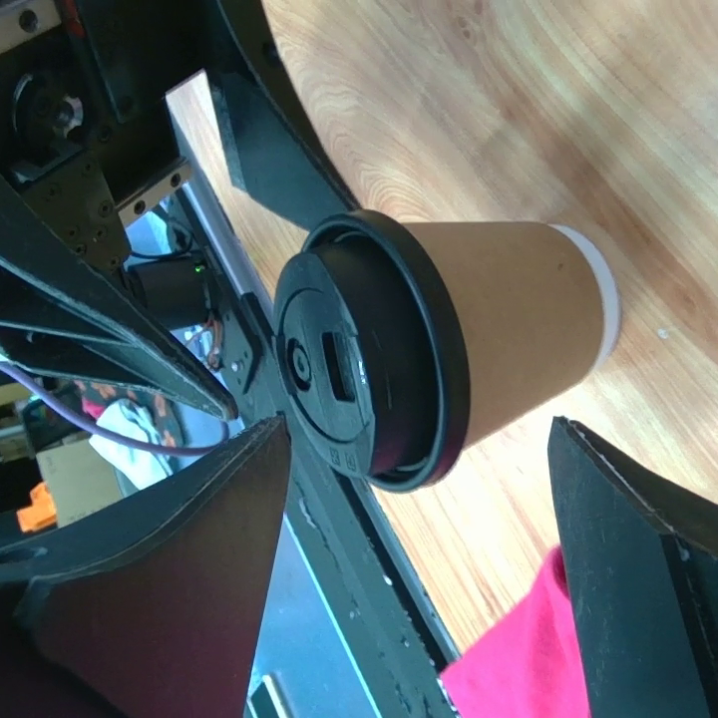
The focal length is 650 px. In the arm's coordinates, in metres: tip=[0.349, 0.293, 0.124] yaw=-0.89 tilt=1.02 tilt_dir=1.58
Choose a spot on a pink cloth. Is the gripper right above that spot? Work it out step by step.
Pink cloth: at (513, 679)
Going straight down, the gripper lands at: (682, 339)
Gap right in the image ≈ -0.056 m
Gap up in the image ≈ -0.180 m
Image right, in the arm's axes = (cos(yaw), sin(yaw)) = (cos(-0.89), sin(-0.89)) = (0.629, -0.777)
Image up, in the arm's axes = (-sin(yaw), cos(yaw)) = (0.777, 0.629)
Move = gap right × image right + gap up × image up = -0.056 × (0.629, -0.777) + (-0.180) × (0.777, 0.629) = (-0.175, -0.070) m
Target = tip + move = (0.349, 0.293) + (-0.175, -0.070) = (0.174, 0.223) m
Distance to move = √((-0.175)² + (-0.070)²) = 0.188 m
Lined up (within 0.02 m)? 0.188 ≥ 0.02, so no
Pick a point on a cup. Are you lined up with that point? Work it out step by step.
Cup: at (451, 317)
Going straight down, the gripper lands at: (682, 339)
Gap right in the image ≈ -0.020 m
Gap up in the image ≈ 0.018 m
Image right, in the arm's axes = (cos(yaw), sin(yaw)) = (cos(-0.89), sin(-0.89)) = (0.629, -0.777)
Image up, in the arm's axes = (-sin(yaw), cos(yaw)) = (0.777, 0.629)
Move = gap right × image right + gap up × image up = -0.020 × (0.629, -0.777) + 0.018 × (0.777, 0.629) = (0.001, 0.027) m
Target = tip + move = (0.349, 0.293) + (0.001, 0.027) = (0.350, 0.320) m
Distance to move = √(0.001² + 0.027²) = 0.027 m
Lined up (within 0.02 m)? 0.027 ≥ 0.02, so no
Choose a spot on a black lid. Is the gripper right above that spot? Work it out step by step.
Black lid: at (371, 350)
Going straight down, the gripper lands at: (682, 339)
Gap right in the image ≈ -0.028 m
Gap up in the image ≈ 0.011 m
Image right, in the arm's axes = (cos(yaw), sin(yaw)) = (cos(-0.89), sin(-0.89)) = (0.629, -0.777)
Image up, in the arm's axes = (-sin(yaw), cos(yaw)) = (0.777, 0.629)
Move = gap right × image right + gap up × image up = -0.028 × (0.629, -0.777) + 0.011 × (0.777, 0.629) = (-0.009, 0.029) m
Target = tip + move = (0.349, 0.293) + (-0.009, 0.029) = (0.340, 0.322) m
Distance to move = √((-0.009)² + 0.029²) = 0.030 m
Lined up (within 0.02 m)? 0.030 ≥ 0.02, so no
